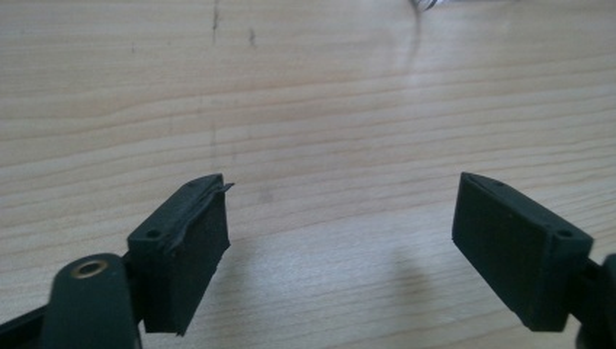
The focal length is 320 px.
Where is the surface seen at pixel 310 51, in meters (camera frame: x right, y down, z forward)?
(0.001, -0.073, 0.187)

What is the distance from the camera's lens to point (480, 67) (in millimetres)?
189

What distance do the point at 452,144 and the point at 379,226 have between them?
62mm

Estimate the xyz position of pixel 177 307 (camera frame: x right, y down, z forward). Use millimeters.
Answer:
(-28, 28, 67)

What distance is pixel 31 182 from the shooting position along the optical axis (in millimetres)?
135

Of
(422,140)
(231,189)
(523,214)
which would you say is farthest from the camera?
(422,140)

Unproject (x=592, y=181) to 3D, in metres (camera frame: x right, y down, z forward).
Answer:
(0.138, 0.003, 0.152)

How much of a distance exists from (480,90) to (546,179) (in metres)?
0.060

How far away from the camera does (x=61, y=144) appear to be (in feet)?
0.474

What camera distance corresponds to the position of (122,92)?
16.2cm

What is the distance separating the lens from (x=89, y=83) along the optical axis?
0.163m

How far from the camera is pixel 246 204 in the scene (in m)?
0.138

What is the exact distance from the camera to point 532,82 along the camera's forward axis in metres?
0.186

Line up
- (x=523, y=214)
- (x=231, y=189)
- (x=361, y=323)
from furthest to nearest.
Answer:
(x=231, y=189) → (x=361, y=323) → (x=523, y=214)

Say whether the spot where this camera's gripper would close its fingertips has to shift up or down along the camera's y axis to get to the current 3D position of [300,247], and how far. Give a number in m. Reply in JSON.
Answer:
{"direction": "down", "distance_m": 0.023}

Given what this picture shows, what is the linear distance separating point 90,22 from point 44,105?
64mm

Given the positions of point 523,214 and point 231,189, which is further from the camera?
point 231,189

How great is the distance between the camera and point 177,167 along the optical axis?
144 mm

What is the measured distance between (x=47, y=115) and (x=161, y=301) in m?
0.140

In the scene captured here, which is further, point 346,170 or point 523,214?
point 346,170

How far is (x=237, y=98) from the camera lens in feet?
0.542

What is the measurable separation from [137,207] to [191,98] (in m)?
0.063

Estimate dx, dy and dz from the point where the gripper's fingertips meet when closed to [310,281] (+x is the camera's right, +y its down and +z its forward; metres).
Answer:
(-0.009, 0.035, 0.011)

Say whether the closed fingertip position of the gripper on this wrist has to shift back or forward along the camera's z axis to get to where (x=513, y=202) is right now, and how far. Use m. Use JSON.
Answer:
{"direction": "back", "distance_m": 0.037}

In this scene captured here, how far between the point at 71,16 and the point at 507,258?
24.9cm

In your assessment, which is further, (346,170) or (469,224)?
(346,170)

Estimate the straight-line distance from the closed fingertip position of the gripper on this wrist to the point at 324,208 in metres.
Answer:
0.028
